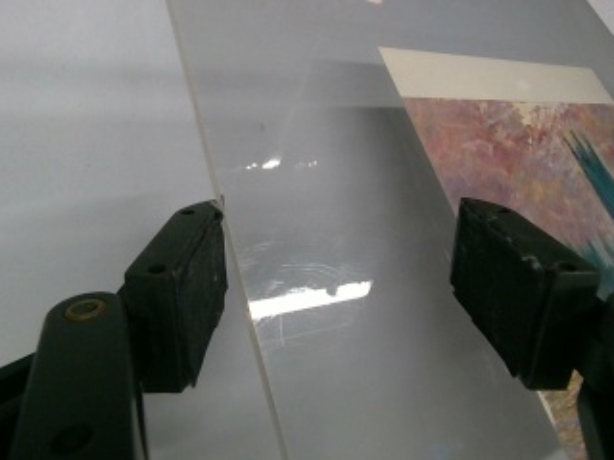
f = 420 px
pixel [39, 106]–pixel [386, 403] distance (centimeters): 13.8
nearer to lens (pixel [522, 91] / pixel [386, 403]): pixel [386, 403]
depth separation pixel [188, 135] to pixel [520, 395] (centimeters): 2.1
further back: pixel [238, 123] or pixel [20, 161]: pixel [238, 123]
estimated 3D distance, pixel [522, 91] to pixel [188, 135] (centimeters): 13.3
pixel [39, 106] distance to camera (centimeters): 11.7
